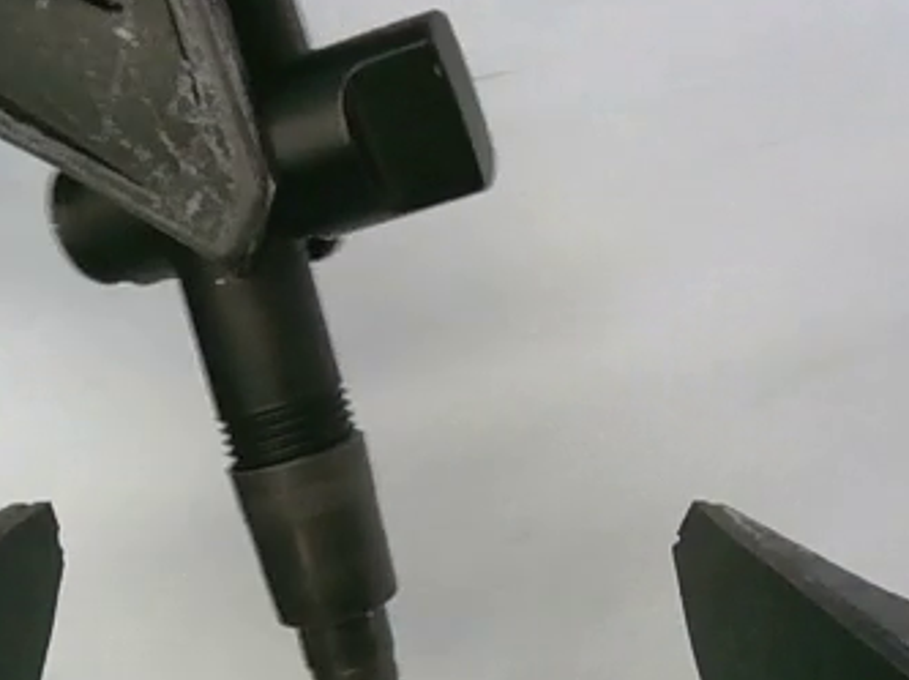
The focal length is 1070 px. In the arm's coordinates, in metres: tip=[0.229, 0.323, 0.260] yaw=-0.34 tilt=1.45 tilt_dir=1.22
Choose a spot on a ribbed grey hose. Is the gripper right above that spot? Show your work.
Ribbed grey hose: pixel (348, 656)
Going straight down, the gripper lands at: (359, 579)
Error right in the picture ~ -0.001 m
Error up in the picture ~ -0.010 m
Picture right, in the arm's axes = (cos(yaw), sin(yaw)) = (cos(-0.34), sin(-0.34)) = (0.943, -0.333)
Picture up, in the arm's axes = (-sin(yaw), cos(yaw)) = (0.333, 0.943)
Move = error right * picture right + error up * picture up = -0.001 * (0.943, -0.333) + (-0.010) * (0.333, 0.943) = (-0.004, -0.009) m
New position = tip + move = (0.229, 0.323) + (-0.004, -0.009) = (0.225, 0.314) m
Length of the move = sqrt((-0.004)**2 + (-0.009)**2) = 0.010 m
Lined up (within 0.02 m)? 0.010 < 0.02, so yes
